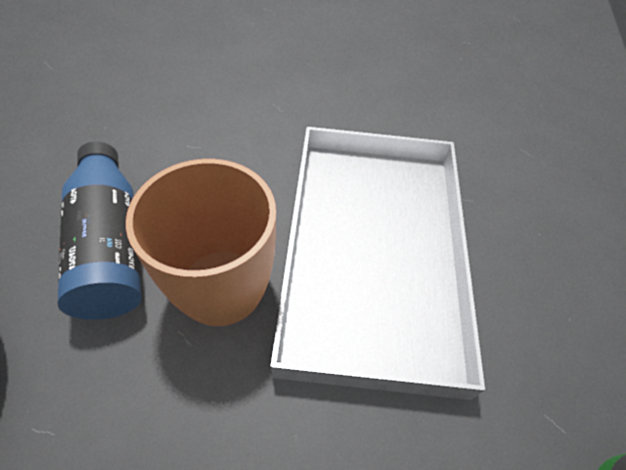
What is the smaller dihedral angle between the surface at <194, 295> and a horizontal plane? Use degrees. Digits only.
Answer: 88
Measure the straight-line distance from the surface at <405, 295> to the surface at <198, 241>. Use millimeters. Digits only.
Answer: 157
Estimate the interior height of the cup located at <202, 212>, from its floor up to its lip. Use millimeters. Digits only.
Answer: 86
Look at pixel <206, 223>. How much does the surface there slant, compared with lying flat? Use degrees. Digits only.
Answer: 82
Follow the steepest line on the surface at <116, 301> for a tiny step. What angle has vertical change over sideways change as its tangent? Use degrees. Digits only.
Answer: 90
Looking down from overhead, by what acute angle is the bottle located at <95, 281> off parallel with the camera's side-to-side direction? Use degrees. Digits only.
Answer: 74
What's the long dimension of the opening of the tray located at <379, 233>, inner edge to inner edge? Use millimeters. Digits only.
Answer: 210
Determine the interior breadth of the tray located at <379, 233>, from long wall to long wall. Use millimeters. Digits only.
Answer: 126
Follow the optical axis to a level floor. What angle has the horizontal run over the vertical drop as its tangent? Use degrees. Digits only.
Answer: 35
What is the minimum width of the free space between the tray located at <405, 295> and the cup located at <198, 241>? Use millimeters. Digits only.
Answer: 10
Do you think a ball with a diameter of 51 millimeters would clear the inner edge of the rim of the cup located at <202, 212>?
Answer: yep
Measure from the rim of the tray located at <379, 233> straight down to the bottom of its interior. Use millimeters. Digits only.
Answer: 22
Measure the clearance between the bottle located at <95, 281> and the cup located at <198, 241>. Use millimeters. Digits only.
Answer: 15
